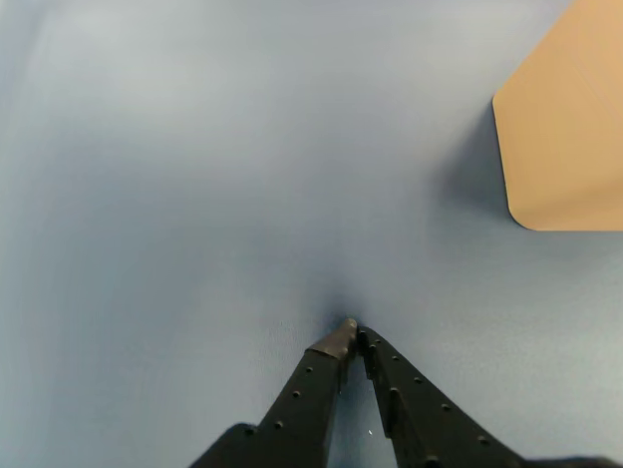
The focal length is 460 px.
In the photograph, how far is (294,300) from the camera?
143mm

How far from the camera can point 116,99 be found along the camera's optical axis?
16.6cm

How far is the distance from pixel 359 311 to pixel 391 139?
5.7 cm

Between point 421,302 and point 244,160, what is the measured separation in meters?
0.075

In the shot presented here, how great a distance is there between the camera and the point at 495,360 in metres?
0.129

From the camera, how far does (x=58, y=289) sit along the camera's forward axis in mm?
156

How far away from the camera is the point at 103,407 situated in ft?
0.476

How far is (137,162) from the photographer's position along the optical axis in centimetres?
15.9

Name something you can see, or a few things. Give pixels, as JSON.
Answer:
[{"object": "box", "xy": [572, 122]}]

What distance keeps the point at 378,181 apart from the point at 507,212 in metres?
0.044

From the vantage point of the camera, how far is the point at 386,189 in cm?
14.4

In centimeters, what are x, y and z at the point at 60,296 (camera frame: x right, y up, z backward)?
(-9.8, -2.5, -15.5)

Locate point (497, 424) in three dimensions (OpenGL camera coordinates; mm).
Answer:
(59, -61, -124)

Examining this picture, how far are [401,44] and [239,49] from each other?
0.061 meters

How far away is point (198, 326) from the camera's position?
0.478 feet
